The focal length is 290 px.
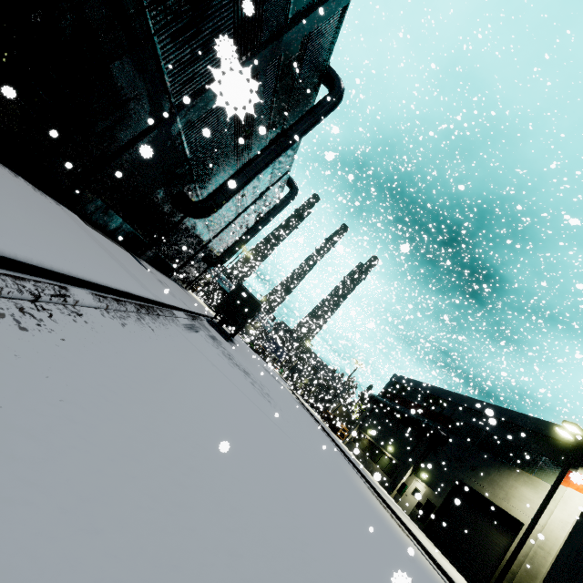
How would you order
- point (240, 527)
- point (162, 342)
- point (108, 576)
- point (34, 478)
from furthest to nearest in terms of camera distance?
point (162, 342)
point (240, 527)
point (34, 478)
point (108, 576)

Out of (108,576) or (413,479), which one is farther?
(413,479)

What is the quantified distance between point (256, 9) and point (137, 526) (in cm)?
1345

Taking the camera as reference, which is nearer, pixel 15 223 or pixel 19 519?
pixel 19 519

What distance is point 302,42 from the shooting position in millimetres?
13438

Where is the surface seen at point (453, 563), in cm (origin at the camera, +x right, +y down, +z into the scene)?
(994, 1672, 1792)

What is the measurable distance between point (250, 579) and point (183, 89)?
12.4 meters

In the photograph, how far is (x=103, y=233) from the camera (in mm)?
12328

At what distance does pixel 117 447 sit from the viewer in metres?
2.49

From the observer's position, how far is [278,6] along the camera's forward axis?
34.1 ft

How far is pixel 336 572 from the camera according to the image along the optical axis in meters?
3.95

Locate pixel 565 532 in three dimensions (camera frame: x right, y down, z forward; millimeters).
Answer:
(13932, 12263, 14836)

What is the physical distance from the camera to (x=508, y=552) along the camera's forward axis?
52.7 ft

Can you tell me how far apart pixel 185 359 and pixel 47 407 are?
489 centimetres

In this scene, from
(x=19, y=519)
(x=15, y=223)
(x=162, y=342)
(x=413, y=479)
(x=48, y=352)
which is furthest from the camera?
(x=413, y=479)

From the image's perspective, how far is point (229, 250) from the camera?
28828 millimetres

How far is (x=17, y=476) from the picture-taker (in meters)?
1.62

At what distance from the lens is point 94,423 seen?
2480 mm

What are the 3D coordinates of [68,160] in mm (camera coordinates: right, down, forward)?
(-6620, -3885, 8664)

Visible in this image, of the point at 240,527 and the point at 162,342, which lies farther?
the point at 162,342

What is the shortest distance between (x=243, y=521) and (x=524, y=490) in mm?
22848

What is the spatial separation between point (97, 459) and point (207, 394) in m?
3.94

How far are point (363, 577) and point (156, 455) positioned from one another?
421 centimetres
